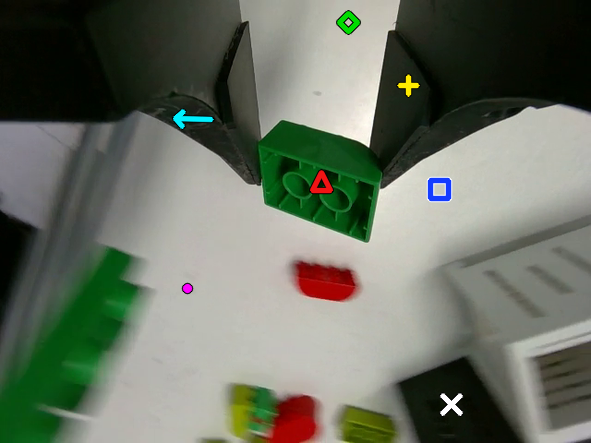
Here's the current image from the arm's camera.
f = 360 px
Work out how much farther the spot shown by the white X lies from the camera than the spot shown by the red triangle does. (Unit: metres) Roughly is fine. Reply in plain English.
Close to 0.22 m.

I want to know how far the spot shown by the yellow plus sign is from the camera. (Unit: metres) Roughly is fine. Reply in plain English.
Approximately 0.09 m.

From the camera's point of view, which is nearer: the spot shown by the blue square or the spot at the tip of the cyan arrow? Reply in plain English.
Looks like the spot at the tip of the cyan arrow.

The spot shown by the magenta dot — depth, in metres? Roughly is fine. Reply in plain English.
Roughly 0.38 m.

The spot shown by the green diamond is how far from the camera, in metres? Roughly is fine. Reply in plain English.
Roughly 0.31 m from the viewpoint.

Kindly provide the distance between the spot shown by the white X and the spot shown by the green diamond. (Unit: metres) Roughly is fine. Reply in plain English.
It's about 0.37 m.

